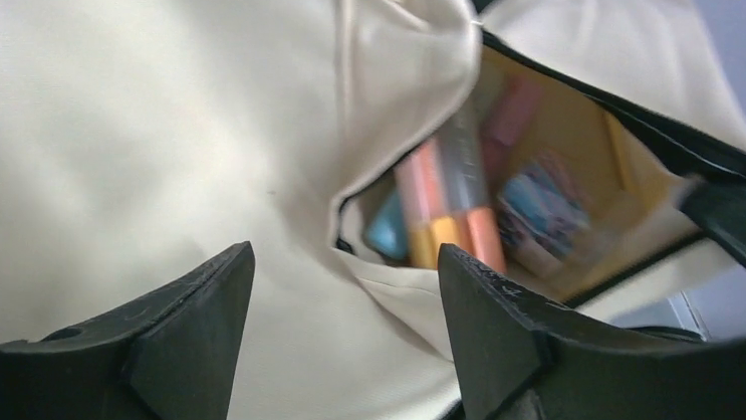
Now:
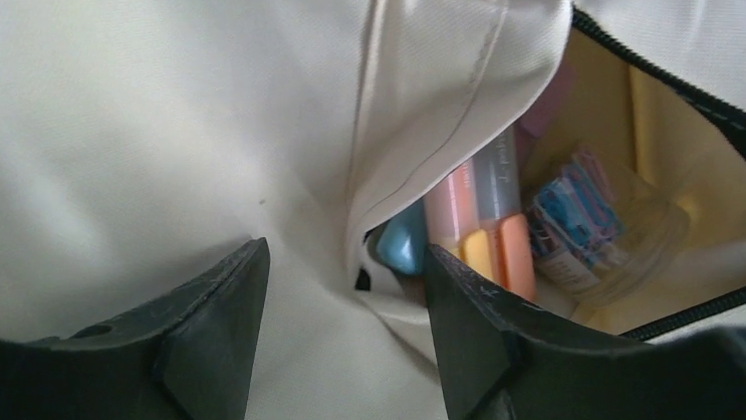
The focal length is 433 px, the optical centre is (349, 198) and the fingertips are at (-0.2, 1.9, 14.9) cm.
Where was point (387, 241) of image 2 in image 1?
[374, 228]
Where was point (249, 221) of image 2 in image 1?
[258, 208]
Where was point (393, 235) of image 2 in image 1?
[378, 223]
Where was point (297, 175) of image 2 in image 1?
[300, 171]
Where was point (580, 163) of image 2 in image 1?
[540, 164]
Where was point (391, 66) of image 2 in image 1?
[360, 85]
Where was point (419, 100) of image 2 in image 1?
[383, 109]
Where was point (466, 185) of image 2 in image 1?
[432, 179]
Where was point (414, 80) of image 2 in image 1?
[377, 93]
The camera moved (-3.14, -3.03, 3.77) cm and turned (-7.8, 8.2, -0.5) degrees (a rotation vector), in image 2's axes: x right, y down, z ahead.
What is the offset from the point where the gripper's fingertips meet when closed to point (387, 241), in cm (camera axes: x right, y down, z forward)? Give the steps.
Same point in image 1: (374, 228)
Lens distortion: small
Without the rotation = (374, 228) rotated by (7.8, -8.2, 0.5) degrees = (312, 169)
Shift in x = 312 − 387 = -75 px
Pixels from centre = 312 − 349 = -37 px
Depth = (focal length × move right − pixels from centre × move ahead) / shift = (433 × (-3.14) − (-37) × 3.77) / (-75) = (-1359.62 − (-139.49)) / (-75) = -1220.13 / (-75) = 16.3 cm
Right of the camera = (x − centre x) × depth / focal length = (387 − 349) × 16.3 / 433 = 1.4 cm
Down from the camera = (y − centre y) × depth / focal length = (241 − 198) × 16.3 / 433 = 1.6 cm
From the fingertips = (right, down, depth) − fingertips = (1.4, 1.6, 16.3) − (-0.2, 1.9, 14.9) = (1.6, -0.3, 1.4) cm
Between the fingers? maybe
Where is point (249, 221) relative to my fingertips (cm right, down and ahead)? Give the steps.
Same point in image 1: (258, 208)
Lens distortion: small
Without the rotation = (258, 208) rotated by (7.8, -8.2, 0.5) degrees = (190, 147)
Shift in y = 147 − 221 = -74 px
Pixels from centre = 147 − 198 = -51 px
Depth = (focal length × move down − pixels from centre × move ahead) / shift = (433 × (-3.03) − (-51) × 3.77) / (-74) = (-1311.99 − (-192.27)) / (-74) = -1119.72 / (-74) = 15.1 cm
Right of the camera = (x − centre x) × depth / focal length = (249 − 349) × 15.1 / 433 = -3.5 cm
Down from the camera = (y − centre y) × depth / focal length = (221 − 198) × 15.1 / 433 = 0.8 cm
From the fingertips = (right, down, depth) − fingertips = (-3.5, 0.8, 15.1) − (-0.2, 1.9, 14.9) = (-3.3, -1.1, 0.2) cm
Between the fingers? maybe
